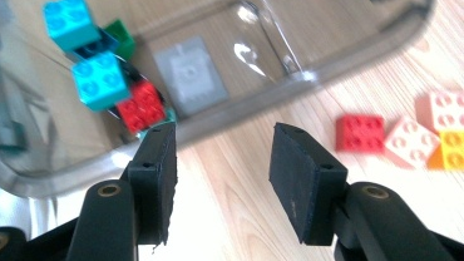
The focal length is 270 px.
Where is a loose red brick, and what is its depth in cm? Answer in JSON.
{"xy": [360, 133], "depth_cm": 22.5}
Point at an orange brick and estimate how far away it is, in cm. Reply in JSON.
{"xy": [450, 151], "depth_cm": 21.7}
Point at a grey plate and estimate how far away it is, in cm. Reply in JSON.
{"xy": [189, 75], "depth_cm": 26.4}
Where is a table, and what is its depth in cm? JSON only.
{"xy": [232, 232], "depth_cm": 23.9}
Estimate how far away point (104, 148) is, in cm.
26.2
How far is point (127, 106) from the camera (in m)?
0.212
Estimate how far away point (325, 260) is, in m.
0.229
